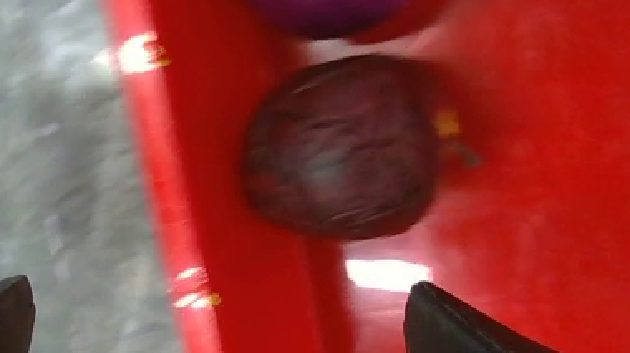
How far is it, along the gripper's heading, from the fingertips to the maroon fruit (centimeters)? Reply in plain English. In the gripper's forward direction, the gap from the tips to the maroon fruit measures 5.8 cm.
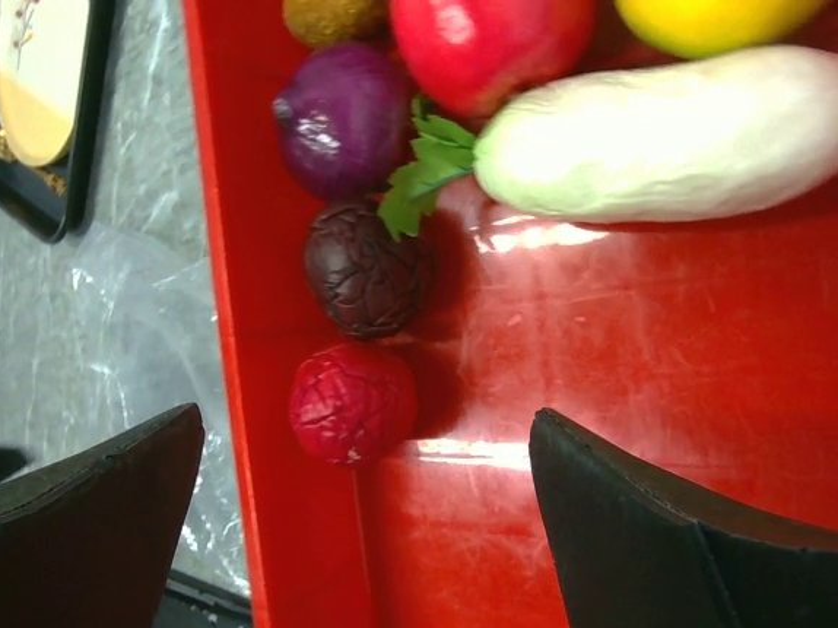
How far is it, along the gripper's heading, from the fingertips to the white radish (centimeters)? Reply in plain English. In the gripper's forward direction, the gap from the tips to the white radish measures 9.4 cm.
